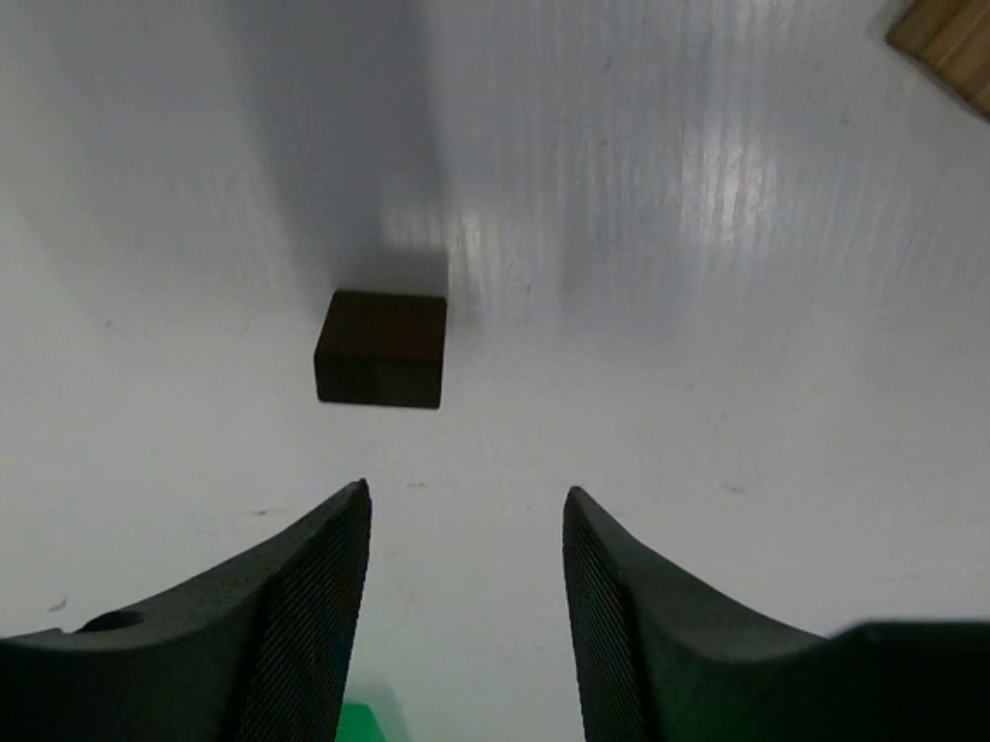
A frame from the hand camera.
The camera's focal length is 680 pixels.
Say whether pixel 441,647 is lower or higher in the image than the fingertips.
lower
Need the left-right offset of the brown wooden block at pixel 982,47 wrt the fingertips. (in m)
right: 0.10
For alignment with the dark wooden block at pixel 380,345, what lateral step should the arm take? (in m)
left: 0.02
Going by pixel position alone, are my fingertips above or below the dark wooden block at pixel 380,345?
below
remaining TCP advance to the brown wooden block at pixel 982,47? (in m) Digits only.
0.05
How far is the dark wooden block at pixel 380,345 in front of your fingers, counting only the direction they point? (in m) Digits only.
0.03
